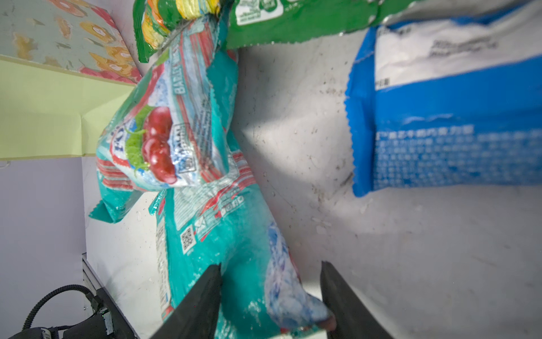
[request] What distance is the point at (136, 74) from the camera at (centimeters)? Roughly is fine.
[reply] 24cm
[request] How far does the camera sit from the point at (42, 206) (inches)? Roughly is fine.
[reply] 19in
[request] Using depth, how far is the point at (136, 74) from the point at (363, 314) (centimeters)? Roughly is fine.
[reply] 30cm
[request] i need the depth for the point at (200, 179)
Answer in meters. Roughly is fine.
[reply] 0.08m
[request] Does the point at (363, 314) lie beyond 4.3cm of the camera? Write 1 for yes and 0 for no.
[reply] 1
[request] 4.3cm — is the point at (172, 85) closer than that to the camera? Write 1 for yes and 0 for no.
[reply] 0
